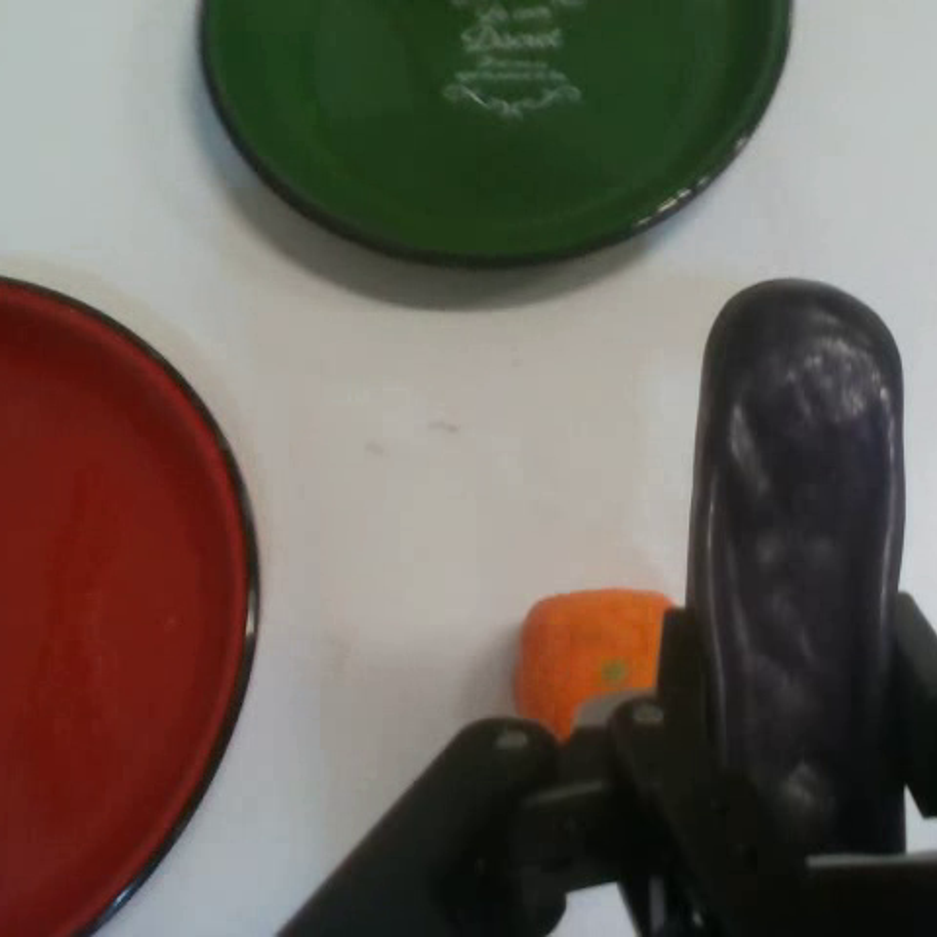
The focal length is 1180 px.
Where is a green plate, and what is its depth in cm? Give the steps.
Pixel: (449, 131)
Edge pixels: (231, 132), (750, 132)
Size in pixels = 750 - 231 = 519 px
Physical size ≈ 18.7 cm
Distance = focal length * physical size / size in pixels = 1180 * 18.7 / 519 = 42.5 cm
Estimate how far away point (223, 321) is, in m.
0.44
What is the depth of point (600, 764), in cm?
14.0
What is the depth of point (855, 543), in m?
0.17
